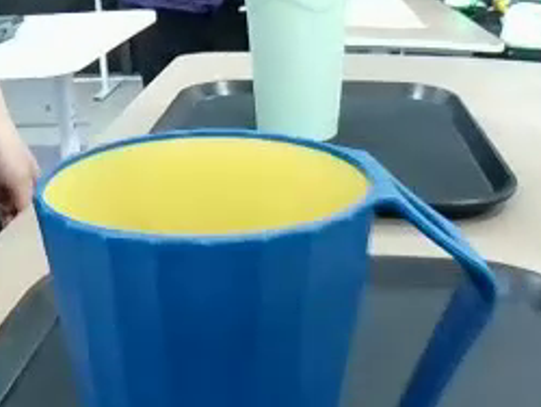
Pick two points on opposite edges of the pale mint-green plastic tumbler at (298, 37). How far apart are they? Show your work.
Real span ≈ 7.0 cm
Endpoints: (252, 37), (342, 37)
Apparent span = 342 − 252 = 90 px
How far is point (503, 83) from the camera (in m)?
0.81
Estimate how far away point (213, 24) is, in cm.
198.3
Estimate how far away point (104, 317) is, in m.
0.16
